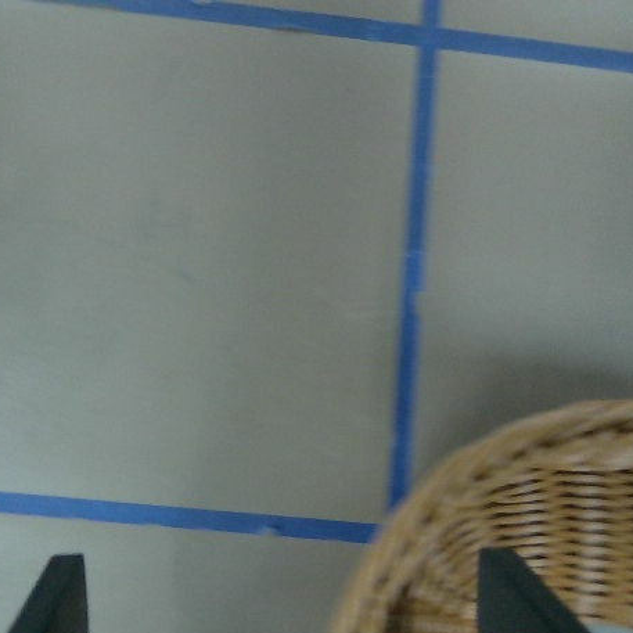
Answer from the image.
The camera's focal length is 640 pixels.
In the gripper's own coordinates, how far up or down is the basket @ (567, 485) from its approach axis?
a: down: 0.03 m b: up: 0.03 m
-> a
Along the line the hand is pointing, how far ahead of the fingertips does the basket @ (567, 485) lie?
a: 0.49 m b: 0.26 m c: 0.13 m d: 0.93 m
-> c
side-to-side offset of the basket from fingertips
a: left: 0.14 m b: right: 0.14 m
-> b
